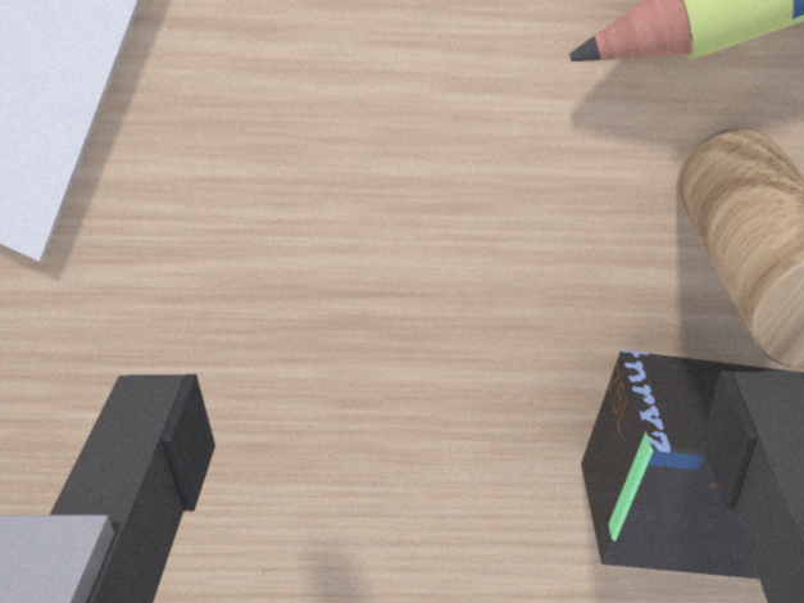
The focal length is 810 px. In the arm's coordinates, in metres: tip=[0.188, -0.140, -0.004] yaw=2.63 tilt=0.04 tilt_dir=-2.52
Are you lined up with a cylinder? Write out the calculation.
Cylinder: at (782, 252)
Going straight down, the gripper lands at: (453, 261)
Error right in the image ≈ 0.055 m
Error up in the image ≈ 0.030 m
Image right, in the arm's axes = (cos(yaw), sin(yaw)) = (cos(2.63), sin(2.63)) = (-0.872, 0.490)
Image up, in the arm's axes = (-sin(yaw), cos(yaw)) = (-0.490, -0.872)
Move = error right * image right + error up * image up = 0.055 * (-0.872, 0.490) + 0.030 * (-0.490, -0.872) = (-0.063, 0.001) m
New position = tip + move = (0.188, -0.140) + (-0.063, 0.001) = (0.125, -0.139) m
Length of the move = sqrt((-0.063)^2 + 0.001^2) = 0.063 m
Lined up (within 0.02 m)? 0.063 >= 0.02, so no
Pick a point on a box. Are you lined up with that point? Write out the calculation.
Box: at (671, 474)
Going straight down, the gripper lands at: (453, 261)
Error right in the image ≈ 0.049 m
Error up in the image ≈ -0.036 m
Image right, in the arm's axes = (cos(yaw), sin(yaw)) = (cos(2.63), sin(2.63)) = (-0.872, 0.490)
Image up, in the arm's axes = (-sin(yaw), cos(yaw)) = (-0.490, -0.872)
Move = error right * image right + error up * image up = 0.049 * (-0.872, 0.490) + (-0.036) * (-0.490, -0.872) = (-0.025, 0.055) m
New position = tip + move = (0.188, -0.140) + (-0.025, 0.055) = (0.163, -0.085) m
Length of the move = sqrt((-0.025)^2 + 0.055^2) = 0.060 m
Lined up (within 0.02 m)? 0.060 >= 0.02, so no
